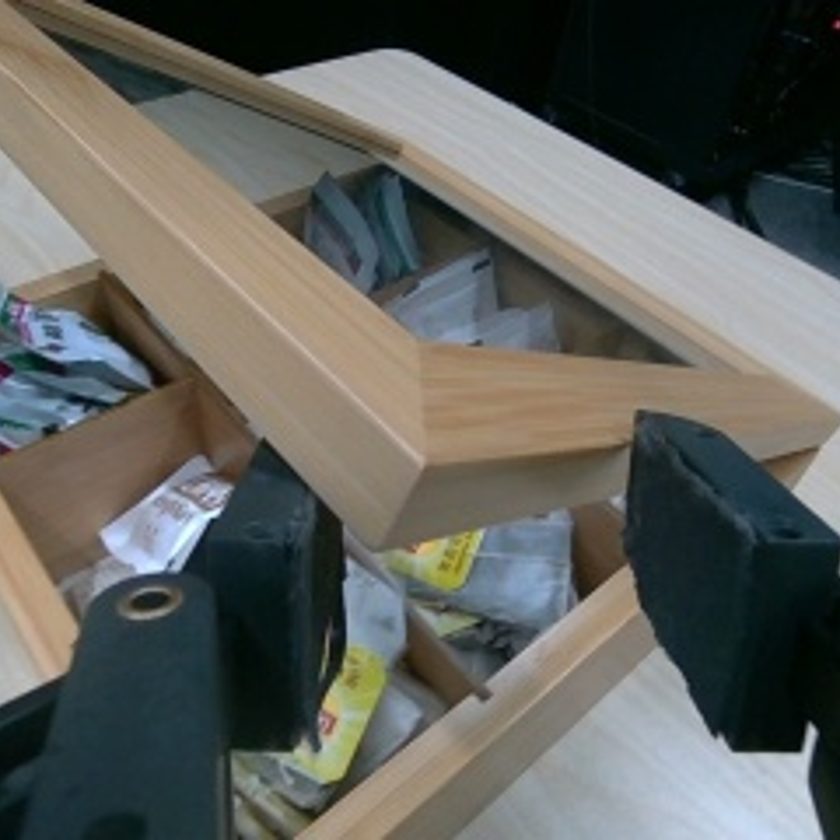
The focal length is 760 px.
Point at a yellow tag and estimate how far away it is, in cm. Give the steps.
Location: (351, 701)
Endpoints: (312, 774), (375, 657)
Size in pixels = sqrt((375 - 312)^2 + (774 - 657)^2) = 133 px
True size: about 3.1 cm
Depth = focal length * true size / size in pixels = 760 * 3.1 / 133 = 17.7 cm
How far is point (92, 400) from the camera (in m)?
0.247
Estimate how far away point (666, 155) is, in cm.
170.0
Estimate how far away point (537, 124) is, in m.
0.578
